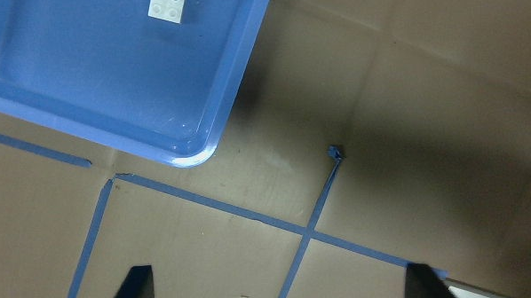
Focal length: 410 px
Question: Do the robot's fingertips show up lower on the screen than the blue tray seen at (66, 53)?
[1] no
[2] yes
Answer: 2

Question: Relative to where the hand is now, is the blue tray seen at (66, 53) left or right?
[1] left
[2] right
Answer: 1

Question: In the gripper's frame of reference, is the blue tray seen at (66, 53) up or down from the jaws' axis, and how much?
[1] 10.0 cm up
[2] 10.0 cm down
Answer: 1

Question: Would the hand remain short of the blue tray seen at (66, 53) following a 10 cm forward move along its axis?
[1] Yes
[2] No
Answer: 1

